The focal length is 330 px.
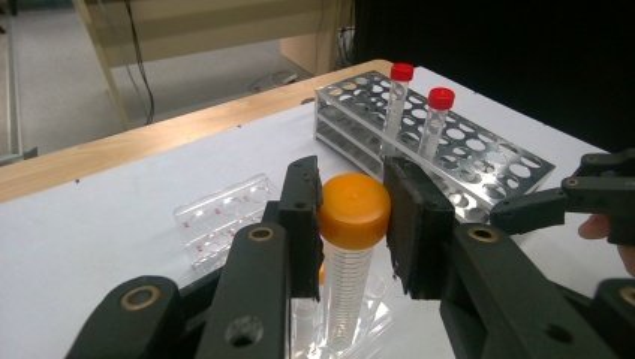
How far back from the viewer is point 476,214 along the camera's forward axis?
0.946 ft

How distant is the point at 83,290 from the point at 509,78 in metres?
1.176

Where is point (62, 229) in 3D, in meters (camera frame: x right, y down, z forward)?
(-0.243, 0.048, 0.307)

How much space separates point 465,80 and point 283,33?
96.4 cm

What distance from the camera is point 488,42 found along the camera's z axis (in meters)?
1.046

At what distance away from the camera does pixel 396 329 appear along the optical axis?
0.256 meters

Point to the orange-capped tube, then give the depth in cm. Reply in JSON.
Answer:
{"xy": [352, 247], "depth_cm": 9.7}

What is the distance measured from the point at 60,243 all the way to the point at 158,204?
0.287 feet

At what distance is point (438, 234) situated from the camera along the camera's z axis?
78 millimetres

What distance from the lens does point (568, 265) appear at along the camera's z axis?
31.0 cm

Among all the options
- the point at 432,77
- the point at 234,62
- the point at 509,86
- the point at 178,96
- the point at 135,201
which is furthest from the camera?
the point at 234,62

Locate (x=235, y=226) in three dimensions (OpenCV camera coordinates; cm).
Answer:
(-5.9, 3.4, 23.6)

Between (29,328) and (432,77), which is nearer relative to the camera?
(29,328)

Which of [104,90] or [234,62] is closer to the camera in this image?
[104,90]

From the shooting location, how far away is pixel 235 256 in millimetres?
64

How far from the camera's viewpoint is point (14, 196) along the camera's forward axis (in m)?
0.360

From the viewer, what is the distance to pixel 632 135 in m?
0.791

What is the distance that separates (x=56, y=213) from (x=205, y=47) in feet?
4.526
